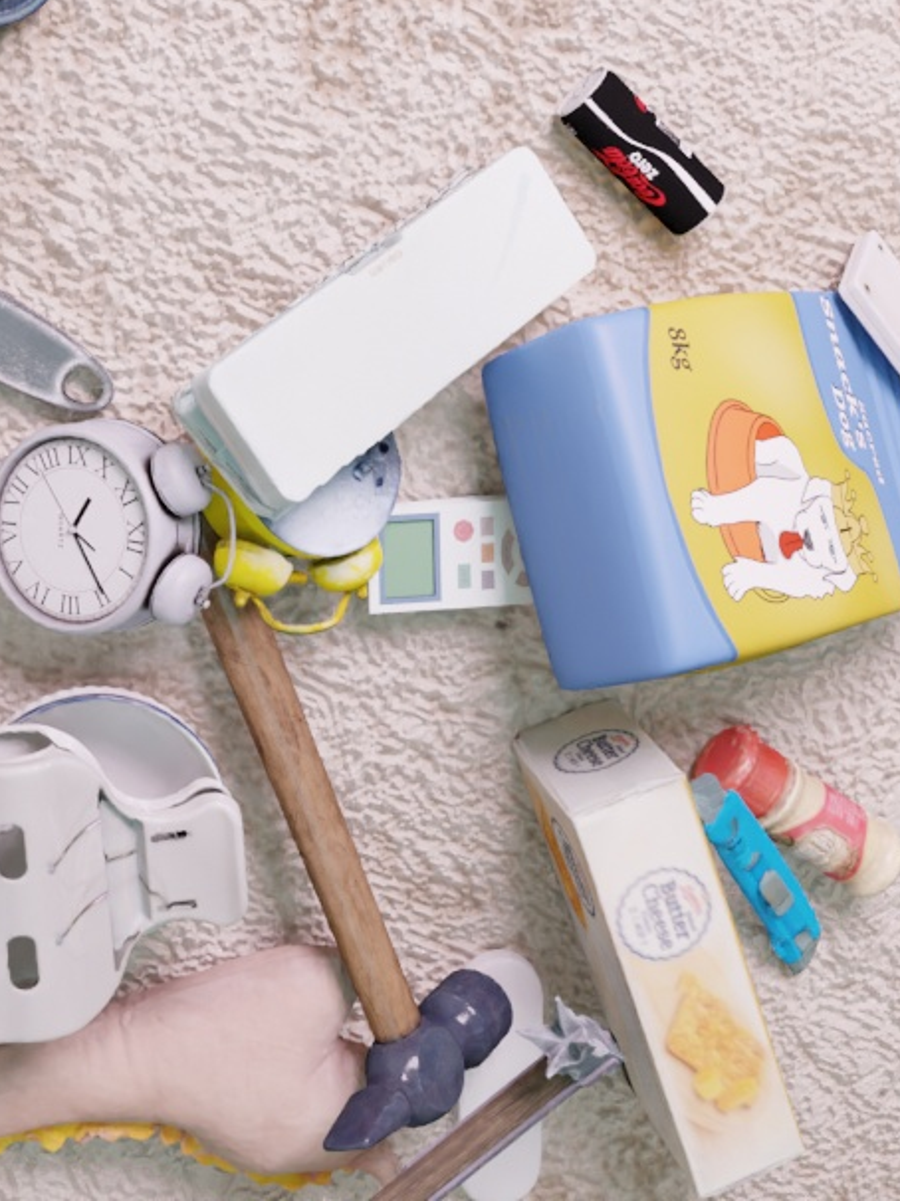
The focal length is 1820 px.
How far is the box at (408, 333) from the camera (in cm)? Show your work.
Edge pixels: (213, 462), (562, 194)
Physical size ~ 18.6 cm
Size in the image = sqrt((562 - 213)**2 + (462 - 194)**2) = 440 px
Distance from the camera = focal length * physical size / size in the image = 1820 * 18.6 / 440 = 76.9 cm
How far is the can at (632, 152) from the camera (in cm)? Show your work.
Edge pixels: (580, 88), (705, 219)
Physical size ~ 8.1 cm
Size in the image = sqrt((705 - 580)**2 + (219 - 88)**2) = 181 px
Distance from the camera = focal length * physical size / size in the image = 1820 * 8.1 / 181 = 81.4 cm
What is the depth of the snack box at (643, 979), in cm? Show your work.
Edge pixels: (580, 709), (743, 1180)
Physical size ~ 23.6 cm
Size in the image = sqrt((743 - 580)**2 + (1180 - 709)**2) = 498 px
Distance from the camera = focal length * physical size / size in the image = 1820 * 23.6 / 498 = 86.2 cm
